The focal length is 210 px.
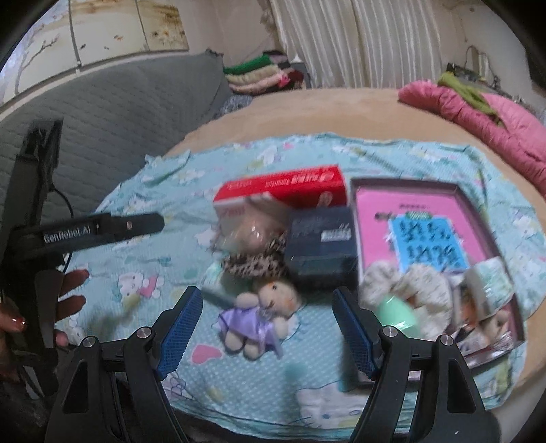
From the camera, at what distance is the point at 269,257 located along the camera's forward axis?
0.231 metres

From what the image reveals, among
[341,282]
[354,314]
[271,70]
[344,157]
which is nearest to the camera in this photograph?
[354,314]

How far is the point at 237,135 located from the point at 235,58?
222.4cm

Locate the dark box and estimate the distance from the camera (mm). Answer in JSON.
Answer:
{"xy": [321, 249], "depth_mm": 205}

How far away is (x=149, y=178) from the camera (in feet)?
1.989

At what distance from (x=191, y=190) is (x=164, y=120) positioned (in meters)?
0.681

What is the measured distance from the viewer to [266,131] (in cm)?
71.0

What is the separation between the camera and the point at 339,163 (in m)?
0.452

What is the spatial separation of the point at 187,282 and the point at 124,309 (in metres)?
0.128

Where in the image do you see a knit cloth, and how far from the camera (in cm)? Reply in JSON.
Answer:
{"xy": [403, 290], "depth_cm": 17.6}

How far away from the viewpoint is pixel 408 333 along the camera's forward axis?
0.124 metres

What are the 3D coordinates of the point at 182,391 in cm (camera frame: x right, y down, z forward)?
(-10.1, 18.4, 18.0)

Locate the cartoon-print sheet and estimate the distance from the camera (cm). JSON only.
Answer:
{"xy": [143, 204], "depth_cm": 50.3}

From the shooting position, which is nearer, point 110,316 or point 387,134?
point 110,316

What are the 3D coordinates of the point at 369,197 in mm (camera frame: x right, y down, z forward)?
(167, -60, 322)

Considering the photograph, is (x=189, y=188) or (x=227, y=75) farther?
(x=227, y=75)

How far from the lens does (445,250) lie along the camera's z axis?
0.714 feet

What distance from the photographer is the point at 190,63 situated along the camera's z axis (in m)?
1.060

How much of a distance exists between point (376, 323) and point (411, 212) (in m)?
0.283

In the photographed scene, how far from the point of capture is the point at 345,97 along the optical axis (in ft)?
3.331
